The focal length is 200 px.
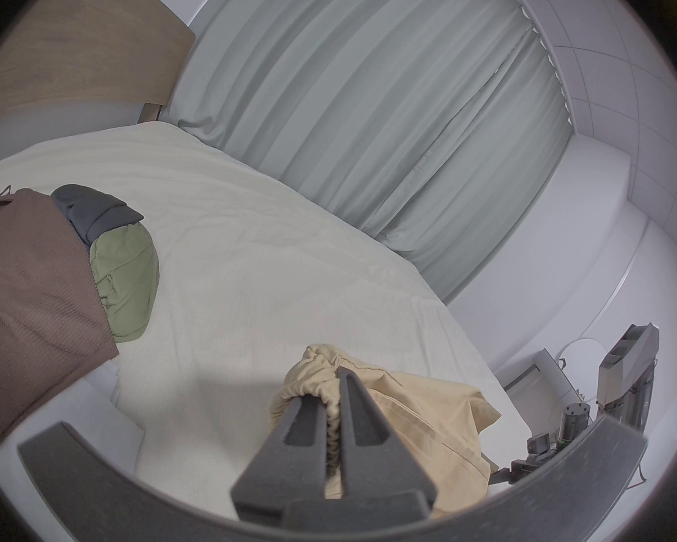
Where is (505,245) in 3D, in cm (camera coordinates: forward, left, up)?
(164.7, -169.9, 24.7)

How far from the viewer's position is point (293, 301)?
0.35m

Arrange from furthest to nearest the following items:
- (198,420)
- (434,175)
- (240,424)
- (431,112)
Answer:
(434,175), (431,112), (240,424), (198,420)

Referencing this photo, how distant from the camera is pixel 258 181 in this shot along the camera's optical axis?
76.8cm

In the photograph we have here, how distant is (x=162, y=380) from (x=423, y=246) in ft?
5.40

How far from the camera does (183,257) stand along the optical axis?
251mm

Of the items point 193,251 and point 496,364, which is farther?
point 496,364

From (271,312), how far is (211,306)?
0.09 meters

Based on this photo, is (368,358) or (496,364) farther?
(496,364)

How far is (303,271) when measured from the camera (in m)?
0.45

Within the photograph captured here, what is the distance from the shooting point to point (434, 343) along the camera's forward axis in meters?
0.60

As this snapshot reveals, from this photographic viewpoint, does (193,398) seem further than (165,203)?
No

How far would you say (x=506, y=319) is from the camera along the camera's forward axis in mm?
1499

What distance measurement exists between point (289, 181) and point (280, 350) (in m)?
1.02

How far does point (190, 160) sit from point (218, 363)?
0.67 m

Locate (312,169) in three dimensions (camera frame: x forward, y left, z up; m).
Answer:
(1.020, 0.143, 0.565)

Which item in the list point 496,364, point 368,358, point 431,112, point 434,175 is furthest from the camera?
point 496,364

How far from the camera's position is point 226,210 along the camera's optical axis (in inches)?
16.87

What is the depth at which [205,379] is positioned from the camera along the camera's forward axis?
162 millimetres

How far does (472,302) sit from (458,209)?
3.320 ft

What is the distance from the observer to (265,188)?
0.75 m

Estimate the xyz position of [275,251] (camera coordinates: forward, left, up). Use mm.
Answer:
(432, 143, 45)

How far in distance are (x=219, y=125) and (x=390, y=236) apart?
127.0cm
